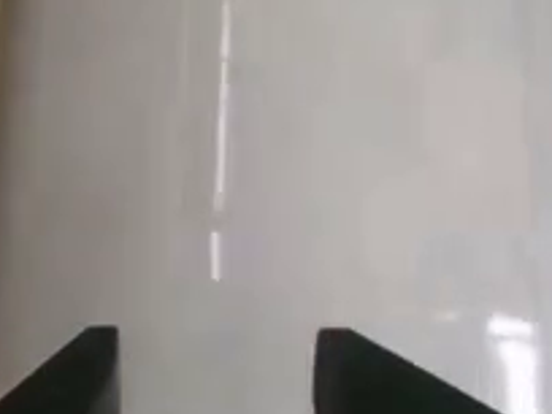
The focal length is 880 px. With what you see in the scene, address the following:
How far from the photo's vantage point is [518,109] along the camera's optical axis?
32.7cm

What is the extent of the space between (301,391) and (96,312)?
0.264 ft

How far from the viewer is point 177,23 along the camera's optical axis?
0.35m

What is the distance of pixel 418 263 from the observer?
317mm

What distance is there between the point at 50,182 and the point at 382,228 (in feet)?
0.42

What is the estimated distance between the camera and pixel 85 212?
1.090ft

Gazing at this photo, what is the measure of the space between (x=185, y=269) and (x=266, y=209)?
0.04m

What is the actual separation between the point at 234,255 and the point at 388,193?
59 mm

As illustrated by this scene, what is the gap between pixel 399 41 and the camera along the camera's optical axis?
0.34 meters

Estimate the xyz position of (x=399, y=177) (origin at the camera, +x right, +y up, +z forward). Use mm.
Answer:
(43, 11, 325)

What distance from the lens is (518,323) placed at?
309 mm

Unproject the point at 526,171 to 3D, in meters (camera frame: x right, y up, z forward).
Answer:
(0.085, 0.012, 0.321)

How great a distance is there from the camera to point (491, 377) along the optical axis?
0.30 metres

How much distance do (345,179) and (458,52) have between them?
6.3 cm

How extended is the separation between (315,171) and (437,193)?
43 millimetres

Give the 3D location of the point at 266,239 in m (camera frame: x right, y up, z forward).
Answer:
(-0.005, -0.012, 0.324)

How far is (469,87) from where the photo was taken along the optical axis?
33.1cm

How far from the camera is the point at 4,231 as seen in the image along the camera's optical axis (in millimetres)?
334
